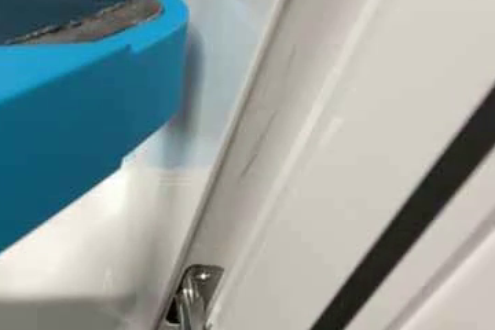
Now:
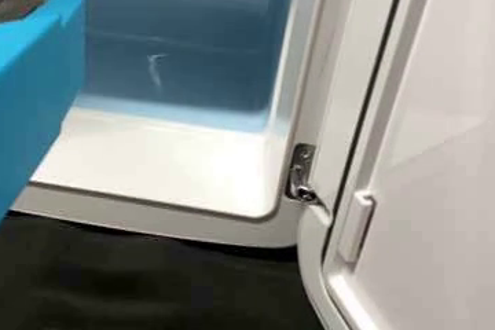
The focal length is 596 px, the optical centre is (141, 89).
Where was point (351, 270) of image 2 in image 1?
out of view
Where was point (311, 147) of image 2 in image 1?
[215, 269]
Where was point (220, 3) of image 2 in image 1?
out of view
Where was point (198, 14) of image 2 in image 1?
out of view
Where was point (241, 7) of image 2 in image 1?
out of view
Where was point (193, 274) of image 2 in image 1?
out of view
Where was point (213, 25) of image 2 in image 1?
out of view
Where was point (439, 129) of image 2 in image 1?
out of view
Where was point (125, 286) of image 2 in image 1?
out of view
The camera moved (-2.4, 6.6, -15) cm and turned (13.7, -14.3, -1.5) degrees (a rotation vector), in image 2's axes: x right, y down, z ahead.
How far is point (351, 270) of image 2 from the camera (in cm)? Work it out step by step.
Match in image 1: out of view, so can't triangulate
Depth by eye: about 27.2 cm
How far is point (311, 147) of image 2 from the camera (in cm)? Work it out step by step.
Match in image 1: (215, 269)
Lens distortion: small
Without the rotation = (215, 269) rotated by (-13.7, 14.3, 1.5) degrees = (386, 465)
Shift in y = 465 - 147 = 318 px
Pixels from centre = 465 - 89 = 376 px
Depth = (focal length * move down - pixels from centre * move ahead) / shift = (596 * 6.6 - 376 * (-15)) / 318 = (3933.6 - (-5640)) / 318 = 9573.6 / 318 = 30.1 cm
